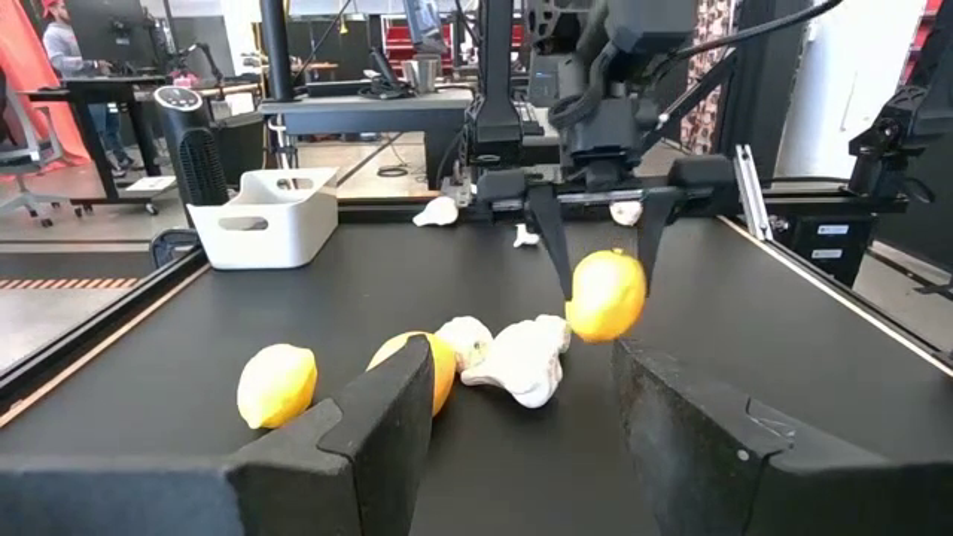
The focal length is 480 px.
Would a robot that believes the round yellow fruit at 444,358 is further right than the lemon at 603,310 in this view be mistaken? yes
In a mirrored copy of this image, which would be further left, the lemon at 603,310 or the round yellow fruit at 444,358? the lemon
To tow the white basket at 265,231 further from the centre of the photo, which side of it should the rope be tied to, right or left? left
